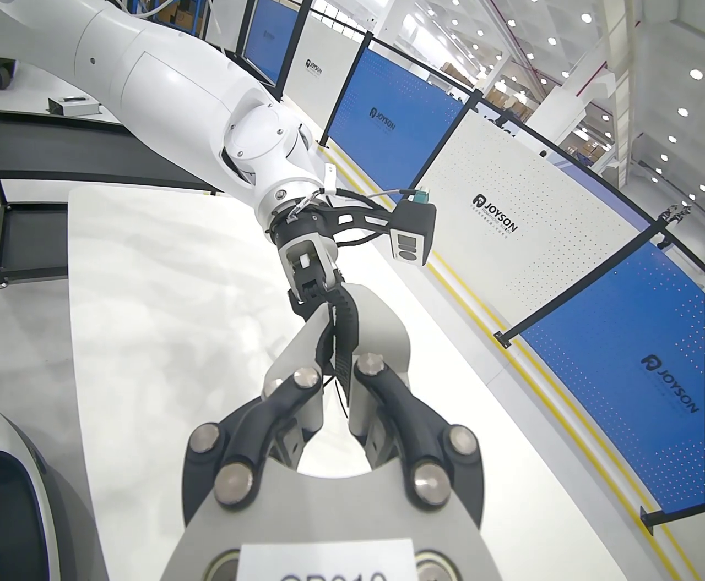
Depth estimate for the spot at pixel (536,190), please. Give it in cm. 137.0 centimeters
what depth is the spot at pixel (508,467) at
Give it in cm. 40.8 centimeters
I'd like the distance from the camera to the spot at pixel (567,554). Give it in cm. 35.0 centimeters
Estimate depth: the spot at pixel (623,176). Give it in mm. 4231 millimeters
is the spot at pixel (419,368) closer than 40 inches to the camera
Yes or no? Yes
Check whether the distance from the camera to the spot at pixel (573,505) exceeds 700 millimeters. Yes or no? No
